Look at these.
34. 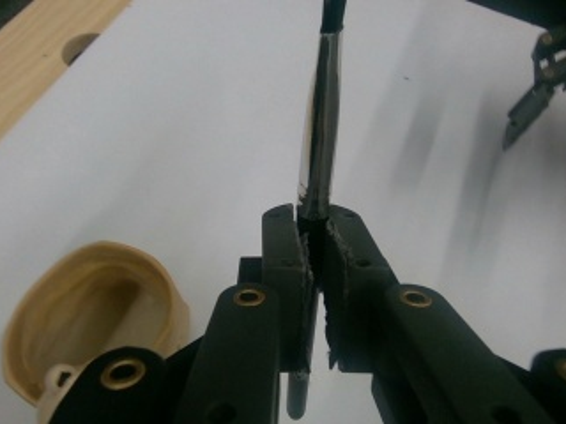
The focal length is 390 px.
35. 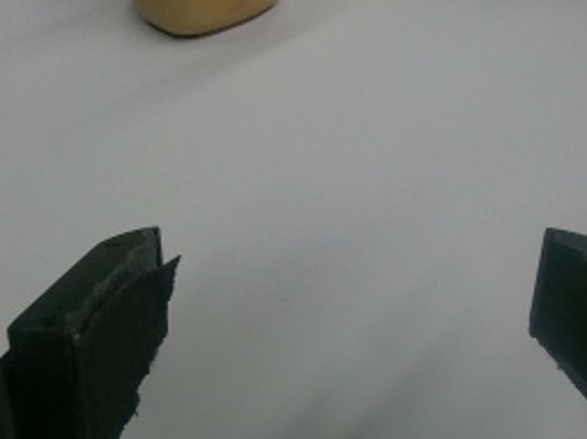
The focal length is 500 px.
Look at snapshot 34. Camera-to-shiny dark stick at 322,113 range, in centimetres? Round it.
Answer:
9
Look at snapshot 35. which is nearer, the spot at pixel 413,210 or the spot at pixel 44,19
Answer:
spot at pixel 413,210
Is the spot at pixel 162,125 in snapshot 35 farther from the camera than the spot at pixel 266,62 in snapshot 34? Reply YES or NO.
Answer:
NO
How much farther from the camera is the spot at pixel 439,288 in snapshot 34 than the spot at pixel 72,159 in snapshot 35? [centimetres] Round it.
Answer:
8
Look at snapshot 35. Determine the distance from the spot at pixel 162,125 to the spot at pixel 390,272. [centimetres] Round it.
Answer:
12
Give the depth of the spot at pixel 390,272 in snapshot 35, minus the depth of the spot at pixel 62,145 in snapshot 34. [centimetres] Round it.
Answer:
-11
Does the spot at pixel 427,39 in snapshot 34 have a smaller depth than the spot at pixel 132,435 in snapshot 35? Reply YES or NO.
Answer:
NO
